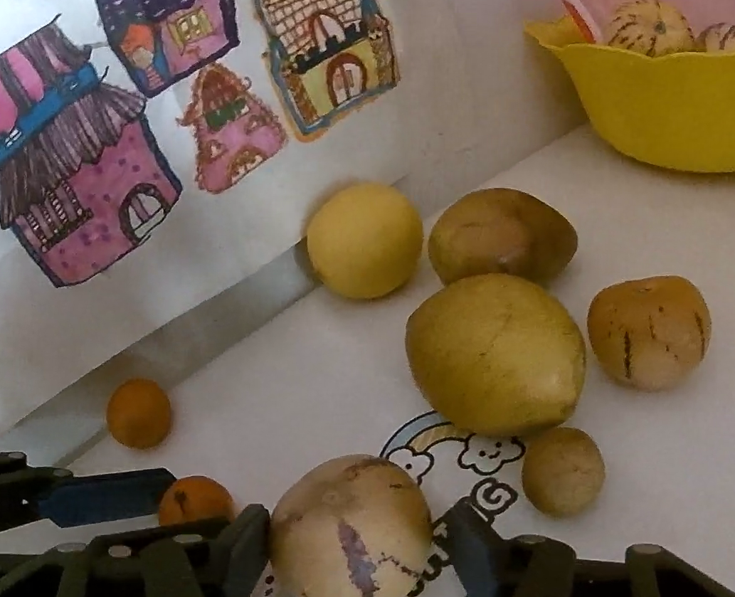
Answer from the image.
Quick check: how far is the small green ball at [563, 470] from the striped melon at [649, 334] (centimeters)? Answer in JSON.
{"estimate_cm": 5.6}
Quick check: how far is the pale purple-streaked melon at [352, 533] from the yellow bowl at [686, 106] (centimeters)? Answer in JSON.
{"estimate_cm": 27.6}
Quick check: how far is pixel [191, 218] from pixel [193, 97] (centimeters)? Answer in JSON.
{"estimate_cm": 5.6}
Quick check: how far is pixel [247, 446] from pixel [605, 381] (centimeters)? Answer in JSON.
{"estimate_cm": 14.9}
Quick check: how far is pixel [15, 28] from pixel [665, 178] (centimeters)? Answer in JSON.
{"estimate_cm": 36.0}
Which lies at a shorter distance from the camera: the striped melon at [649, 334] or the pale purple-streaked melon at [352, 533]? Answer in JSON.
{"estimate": "pale purple-streaked melon"}
